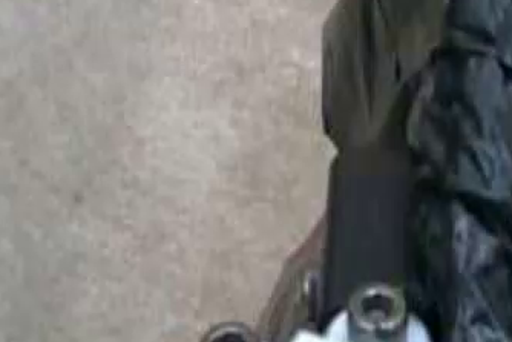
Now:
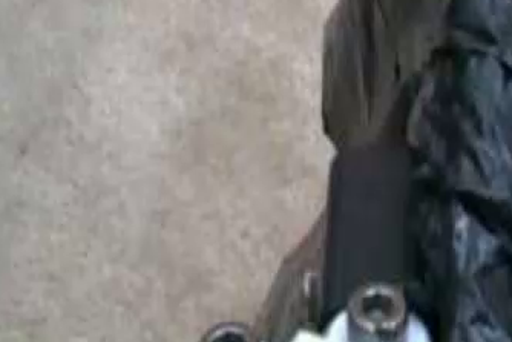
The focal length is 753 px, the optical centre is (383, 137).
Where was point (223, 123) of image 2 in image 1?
[279, 154]
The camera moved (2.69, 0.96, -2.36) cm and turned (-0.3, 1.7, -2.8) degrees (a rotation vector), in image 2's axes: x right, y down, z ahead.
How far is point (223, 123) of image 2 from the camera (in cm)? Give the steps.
Same point in image 1: (279, 154)
Lens distortion: small
Without the rotation = (279, 154) rotated by (0.3, -1.7, 2.8) degrees = (256, 144)
Disparity in x = 256 - 223 = 33 px
Pixels from centre = 256 - 383 = -127 px
Depth = (focal length · move right - pixels from centre · move ahead) / disparity = (753 · 2.69 - (-127) · (-2.36)) / 33 = (2025.57 - 299.72) / 33 = 1725.85 / 33 = 52.3 cm
